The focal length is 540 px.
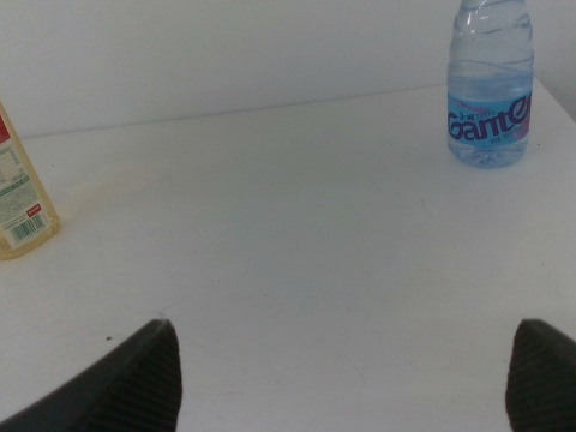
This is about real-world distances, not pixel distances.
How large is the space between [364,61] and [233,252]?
0.30 meters

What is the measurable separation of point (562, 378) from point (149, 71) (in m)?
0.59

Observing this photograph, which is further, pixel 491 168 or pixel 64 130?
pixel 64 130

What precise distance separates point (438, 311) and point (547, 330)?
22.1cm

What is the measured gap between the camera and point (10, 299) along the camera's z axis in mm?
399

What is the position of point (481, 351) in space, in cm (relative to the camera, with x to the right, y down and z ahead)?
(10.6, 7.4, 29.3)

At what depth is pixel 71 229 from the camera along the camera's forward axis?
468 millimetres

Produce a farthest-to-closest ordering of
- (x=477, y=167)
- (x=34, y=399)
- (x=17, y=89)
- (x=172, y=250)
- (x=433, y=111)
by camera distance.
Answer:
(x=17, y=89), (x=433, y=111), (x=477, y=167), (x=172, y=250), (x=34, y=399)

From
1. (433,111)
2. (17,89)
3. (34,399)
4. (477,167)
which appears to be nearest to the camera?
(34,399)

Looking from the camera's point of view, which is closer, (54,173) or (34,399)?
(34,399)

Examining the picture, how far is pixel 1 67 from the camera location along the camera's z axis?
0.62 meters

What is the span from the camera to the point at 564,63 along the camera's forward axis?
0.59 metres

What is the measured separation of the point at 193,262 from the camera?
40.0 centimetres

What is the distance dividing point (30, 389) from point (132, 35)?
398 mm

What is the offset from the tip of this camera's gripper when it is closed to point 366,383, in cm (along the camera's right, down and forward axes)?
(3.0, 5.7, 16.9)

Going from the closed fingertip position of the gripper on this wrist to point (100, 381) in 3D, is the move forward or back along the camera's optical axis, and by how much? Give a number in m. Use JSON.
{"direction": "back", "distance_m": 0.028}

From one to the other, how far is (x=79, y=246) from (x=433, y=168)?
29.9cm

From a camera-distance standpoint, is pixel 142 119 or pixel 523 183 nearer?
pixel 523 183

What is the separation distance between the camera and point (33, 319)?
0.38m

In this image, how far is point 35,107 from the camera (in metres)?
0.64

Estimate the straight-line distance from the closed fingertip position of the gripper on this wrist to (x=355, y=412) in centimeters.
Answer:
17.1

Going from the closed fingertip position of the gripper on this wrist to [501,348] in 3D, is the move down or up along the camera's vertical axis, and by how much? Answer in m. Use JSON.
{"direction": "down", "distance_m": 0.040}

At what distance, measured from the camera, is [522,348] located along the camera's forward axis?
10.9cm

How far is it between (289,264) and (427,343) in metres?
0.12

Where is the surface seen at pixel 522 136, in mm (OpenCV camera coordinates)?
(188, -64, 431)

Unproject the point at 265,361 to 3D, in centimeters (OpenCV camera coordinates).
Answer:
(-1.3, 8.4, 31.1)

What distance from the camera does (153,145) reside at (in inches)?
22.96
